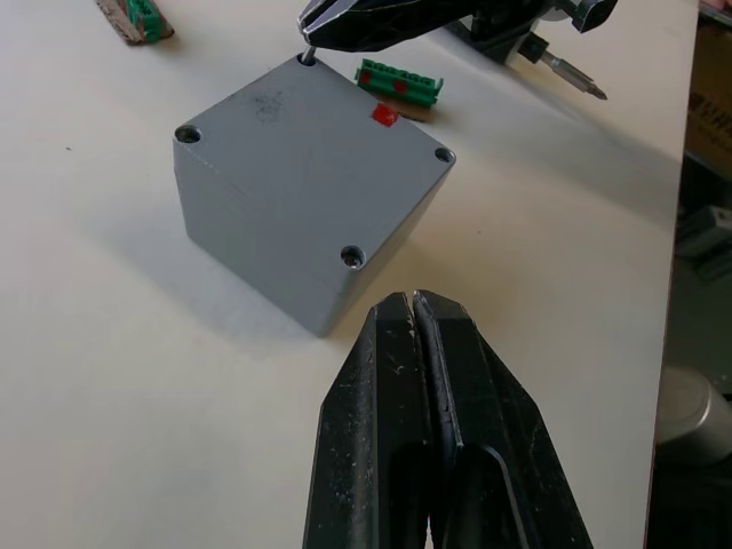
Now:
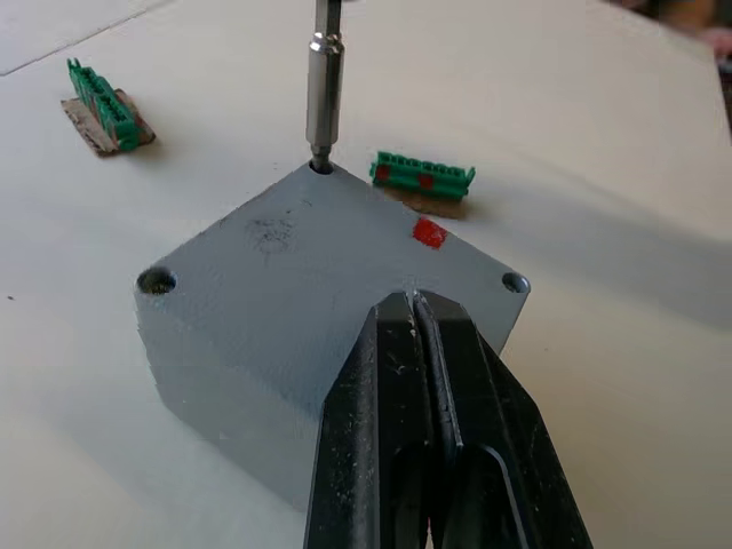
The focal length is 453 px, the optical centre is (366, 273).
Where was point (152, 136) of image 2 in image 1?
[171, 31]
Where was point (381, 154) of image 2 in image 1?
[365, 61]
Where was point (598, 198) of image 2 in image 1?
[552, 116]
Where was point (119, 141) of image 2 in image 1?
[145, 32]
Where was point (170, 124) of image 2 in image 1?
[186, 21]
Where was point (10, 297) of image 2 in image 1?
[67, 147]
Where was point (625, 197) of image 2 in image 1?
[577, 118]
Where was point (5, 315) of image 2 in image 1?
[66, 159]
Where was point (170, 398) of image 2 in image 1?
[193, 217]
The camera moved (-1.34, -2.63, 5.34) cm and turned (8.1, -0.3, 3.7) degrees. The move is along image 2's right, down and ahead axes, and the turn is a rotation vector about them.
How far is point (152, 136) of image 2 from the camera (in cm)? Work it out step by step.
Match in image 1: (171, 31)
Lens distortion: small
Corrected for the turn = (171, 31) rotated by (-8.1, 0.3, -3.7) degrees = (173, 120)
Parallax in x = 173 - 152 = 21 px
Pixels from centre = 173 - 366 = -193 px
Depth = (focal length * move right - pixels from centre * move ahead) / parallax = (453 * (-1.34) - (-193) * 5.34) / 21 = (-607.02 - (-1030.62)) / 21 = 423.6 / 21 = 20.2 cm
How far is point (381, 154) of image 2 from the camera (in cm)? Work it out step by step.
Match in image 1: (365, 61)
Lens distortion: small
Corrected for the turn = (365, 61) rotated by (-8.1, 0.3, -3.7) degrees = (356, 135)
Parallax in x = 356 - 381 = -25 px
Pixels from centre = 356 - 366 = -10 px
Depth = (focal length * move right - pixels from centre * move ahead) / parallax = (453 * (-1.34) - (-10) * 5.34) / (-25) = (-607.02 - (-53.4)) / (-25) = -553.62 / (-25) = 22.1 cm
